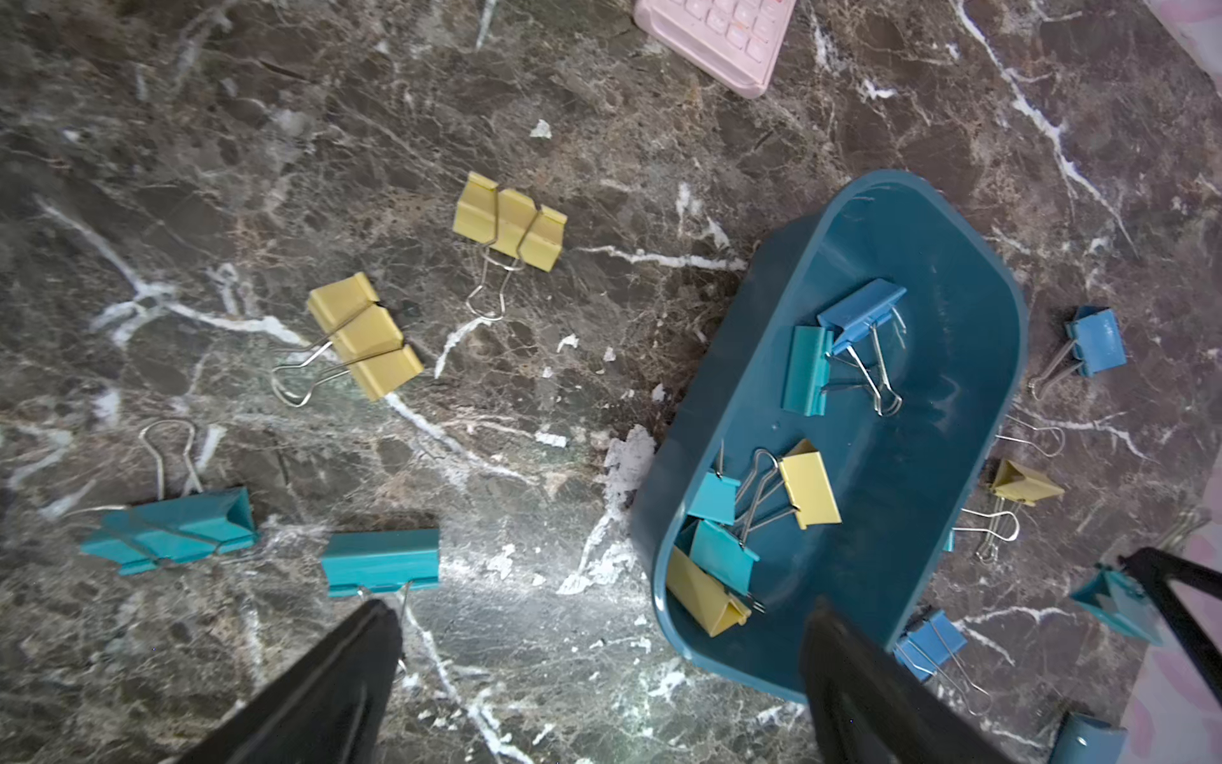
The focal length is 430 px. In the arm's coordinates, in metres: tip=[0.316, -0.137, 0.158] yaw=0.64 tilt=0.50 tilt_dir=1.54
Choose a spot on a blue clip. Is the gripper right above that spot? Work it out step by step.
Blue clip: at (384, 561)
Going straight down, the gripper lands at: (512, 458)
Error right in the picture ≈ -0.062 m
Error up in the picture ≈ -0.038 m
Picture right, in the arm's axes = (cos(yaw), sin(yaw)) = (cos(0.64), sin(0.64)) = (0.802, 0.597)
Picture up, in the arm's axes = (-sin(yaw), cos(yaw)) = (-0.597, 0.802)
Move = error right × picture right + error up × picture up = -0.062 × (0.802, 0.597) + (-0.038) × (-0.597, 0.802) = (-0.027, -0.067) m
Target = tip + move = (0.316, -0.137) + (-0.027, -0.067) = (0.289, -0.204) m
Length of the move = √((-0.027)² + (-0.067)²) = 0.072 m
Lined up (within 0.02 m)? 0.072 ≥ 0.02, so no
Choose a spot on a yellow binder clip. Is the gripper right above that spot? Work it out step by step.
Yellow binder clip: at (363, 335)
Going straight down, the gripper lands at: (512, 458)
Error right in the picture ≈ -0.066 m
Error up in the picture ≈ 0.062 m
Picture right, in the arm's axes = (cos(yaw), sin(yaw)) = (cos(0.64), sin(0.64)) = (0.802, 0.597)
Picture up, in the arm's axes = (-sin(yaw), cos(yaw)) = (-0.597, 0.802)
Move = error right × picture right + error up × picture up = -0.066 × (0.802, 0.597) + 0.062 × (-0.597, 0.802) = (-0.090, 0.010) m
Target = tip + move = (0.316, -0.137) + (-0.090, 0.010) = (0.226, -0.127) m
Length of the move = √((-0.090)² + 0.010²) = 0.091 m
Lined up (within 0.02 m)? 0.091 ≥ 0.02, so no
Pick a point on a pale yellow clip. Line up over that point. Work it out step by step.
Pale yellow clip: at (1020, 484)
Going straight down, the gripper lands at: (512, 458)
Error right in the picture ≈ 0.389 m
Error up in the picture ≈ -0.047 m
Picture right, in the arm's axes = (cos(yaw), sin(yaw)) = (cos(0.64), sin(0.64)) = (0.802, 0.597)
Picture up, in the arm's axes = (-sin(yaw), cos(yaw)) = (-0.597, 0.802)
Move = error right × picture right + error up × picture up = 0.389 × (0.802, 0.597) + (-0.047) × (-0.597, 0.802) = (0.340, 0.195) m
Target = tip + move = (0.316, -0.137) + (0.340, 0.195) = (0.656, 0.058) m
Length of the move = √(0.340² + 0.195²) = 0.392 m
Lined up to begin with (within 0.02 m)? 0.392 ≥ 0.02, so no
